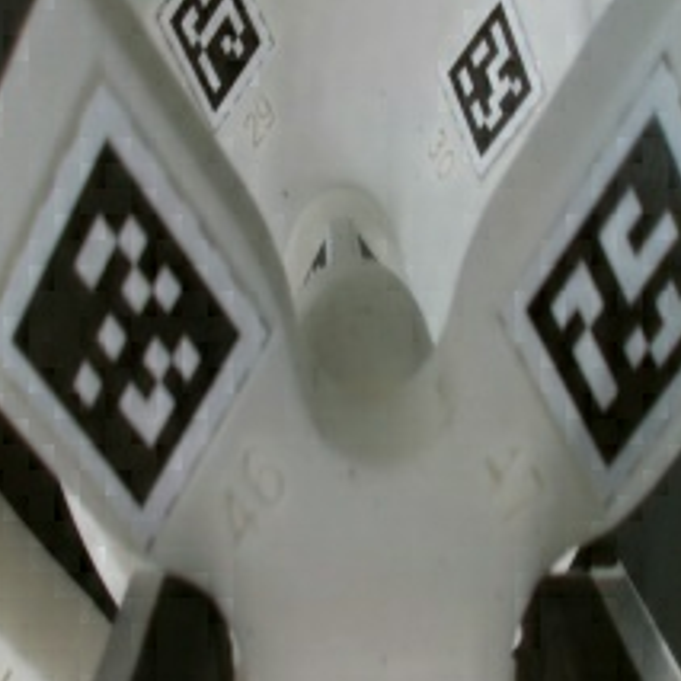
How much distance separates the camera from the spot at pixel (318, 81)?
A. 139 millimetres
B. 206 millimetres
A
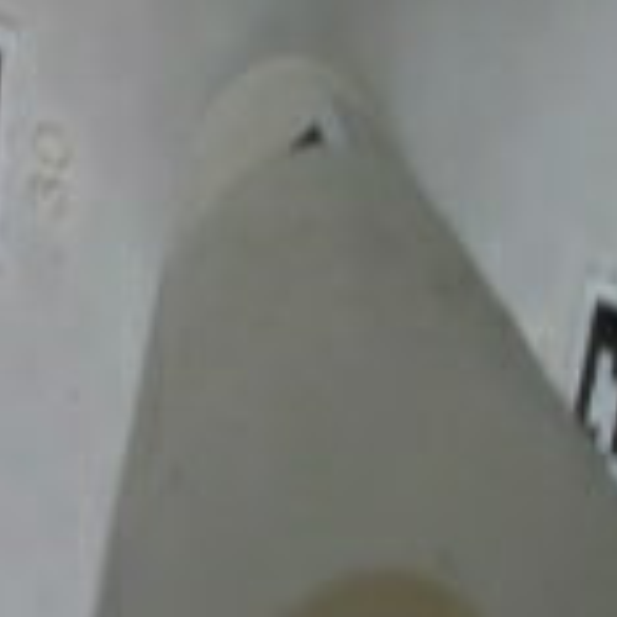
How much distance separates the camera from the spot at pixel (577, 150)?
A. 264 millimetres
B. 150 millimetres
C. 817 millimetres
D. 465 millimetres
B
